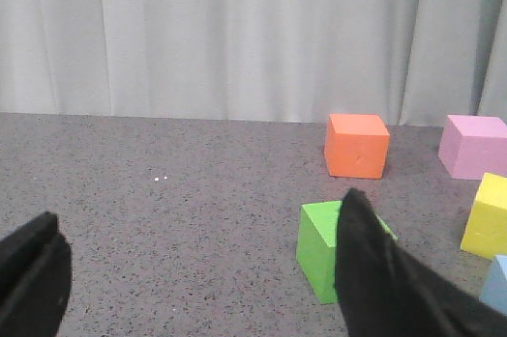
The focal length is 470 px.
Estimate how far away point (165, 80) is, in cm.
72.1
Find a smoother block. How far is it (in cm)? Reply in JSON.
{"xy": [477, 144], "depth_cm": 56.1}
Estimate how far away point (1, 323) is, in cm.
7.8
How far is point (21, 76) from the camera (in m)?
0.739
